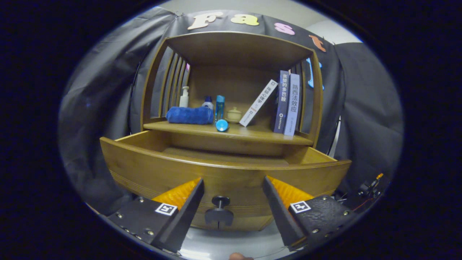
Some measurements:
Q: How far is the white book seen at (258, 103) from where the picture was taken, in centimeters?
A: ~44.0 centimeters
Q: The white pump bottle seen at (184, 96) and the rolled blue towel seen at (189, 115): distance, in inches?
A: ~8.3 inches
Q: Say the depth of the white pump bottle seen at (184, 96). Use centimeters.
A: ~50.8 centimeters
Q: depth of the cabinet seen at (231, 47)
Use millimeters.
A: ~345 millimeters
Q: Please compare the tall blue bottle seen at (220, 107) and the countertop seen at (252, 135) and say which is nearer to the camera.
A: The countertop
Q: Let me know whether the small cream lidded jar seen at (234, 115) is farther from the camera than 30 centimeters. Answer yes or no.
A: Yes
